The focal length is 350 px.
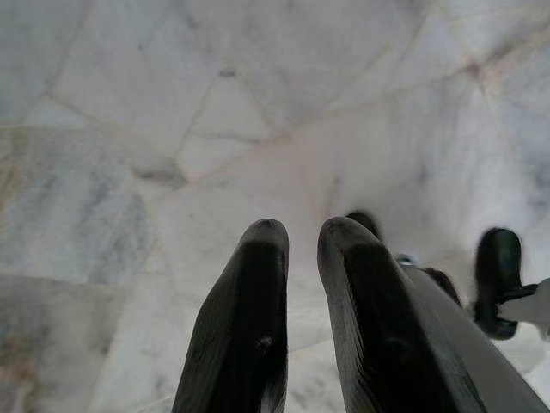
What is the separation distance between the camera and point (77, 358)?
751 mm

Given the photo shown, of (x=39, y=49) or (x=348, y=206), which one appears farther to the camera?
(x=39, y=49)

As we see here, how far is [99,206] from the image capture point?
2.385ft

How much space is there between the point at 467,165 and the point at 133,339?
740 millimetres

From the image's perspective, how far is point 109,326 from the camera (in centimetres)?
73.0

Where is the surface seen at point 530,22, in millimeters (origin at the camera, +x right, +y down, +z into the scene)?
(460, -333, 634)

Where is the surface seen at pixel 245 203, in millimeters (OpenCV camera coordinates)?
(-64, -5, 687)

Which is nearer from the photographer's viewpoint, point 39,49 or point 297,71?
point 297,71

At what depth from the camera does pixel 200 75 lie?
69.8cm

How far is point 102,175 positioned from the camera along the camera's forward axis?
0.73 m

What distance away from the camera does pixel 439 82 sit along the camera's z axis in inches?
25.51

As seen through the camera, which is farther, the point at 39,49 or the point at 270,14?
the point at 39,49

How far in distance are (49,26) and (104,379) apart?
82.2 centimetres

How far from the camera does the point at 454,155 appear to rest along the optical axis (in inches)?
25.39

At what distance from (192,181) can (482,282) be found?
1.894 ft

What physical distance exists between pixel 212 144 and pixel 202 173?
0.06 metres

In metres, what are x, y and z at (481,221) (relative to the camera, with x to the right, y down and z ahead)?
(0.375, 0.028, 0.641)

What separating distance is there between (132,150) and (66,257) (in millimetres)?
272

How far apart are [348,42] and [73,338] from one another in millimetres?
833

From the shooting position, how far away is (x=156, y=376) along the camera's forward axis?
71.6 cm

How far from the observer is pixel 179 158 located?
0.70m
